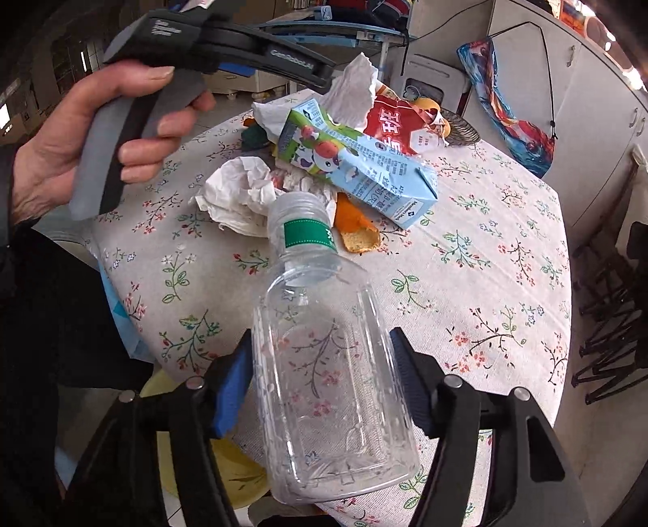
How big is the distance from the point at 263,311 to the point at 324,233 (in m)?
0.05

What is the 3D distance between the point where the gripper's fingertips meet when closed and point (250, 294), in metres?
0.06

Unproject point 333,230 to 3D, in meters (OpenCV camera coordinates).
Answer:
(0.008, -0.032, 0.191)

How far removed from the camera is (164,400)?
6.8cm

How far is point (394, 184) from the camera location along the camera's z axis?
16.7cm

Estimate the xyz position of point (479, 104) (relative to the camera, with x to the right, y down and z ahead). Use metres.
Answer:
(0.683, -0.735, 0.745)

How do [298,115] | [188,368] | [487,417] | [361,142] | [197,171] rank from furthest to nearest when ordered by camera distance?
[197,171] → [361,142] → [298,115] → [188,368] → [487,417]

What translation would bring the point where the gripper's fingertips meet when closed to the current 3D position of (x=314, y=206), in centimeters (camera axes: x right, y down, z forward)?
(-0.6, -7.5, 1.3)

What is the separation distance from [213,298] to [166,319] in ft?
0.12

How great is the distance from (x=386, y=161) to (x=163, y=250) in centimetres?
19.0

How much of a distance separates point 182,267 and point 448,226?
0.739ft

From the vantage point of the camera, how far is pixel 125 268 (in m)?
0.16

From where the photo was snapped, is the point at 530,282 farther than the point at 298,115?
Yes

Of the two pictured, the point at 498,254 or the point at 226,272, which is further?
the point at 498,254

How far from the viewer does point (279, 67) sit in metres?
0.11

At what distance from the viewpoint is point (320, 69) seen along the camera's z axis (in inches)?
4.72

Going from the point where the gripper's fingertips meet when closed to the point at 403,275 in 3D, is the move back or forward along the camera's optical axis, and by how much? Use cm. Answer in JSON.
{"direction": "forward", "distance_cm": 4.3}

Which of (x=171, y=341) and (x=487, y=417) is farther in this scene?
(x=171, y=341)

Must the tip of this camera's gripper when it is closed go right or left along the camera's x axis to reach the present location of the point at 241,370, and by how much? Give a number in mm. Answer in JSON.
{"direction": "left", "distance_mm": 34}

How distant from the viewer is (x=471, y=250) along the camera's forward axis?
19.1 cm

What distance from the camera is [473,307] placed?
6.28 inches

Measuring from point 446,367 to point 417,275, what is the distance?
0.227 feet

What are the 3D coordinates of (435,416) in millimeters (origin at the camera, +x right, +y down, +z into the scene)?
(37, 47, 66)

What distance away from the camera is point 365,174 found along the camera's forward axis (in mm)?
157

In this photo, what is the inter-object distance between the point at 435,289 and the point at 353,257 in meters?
0.07

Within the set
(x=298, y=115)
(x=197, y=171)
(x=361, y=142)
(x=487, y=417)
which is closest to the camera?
(x=487, y=417)

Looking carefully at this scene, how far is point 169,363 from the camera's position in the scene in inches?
5.00
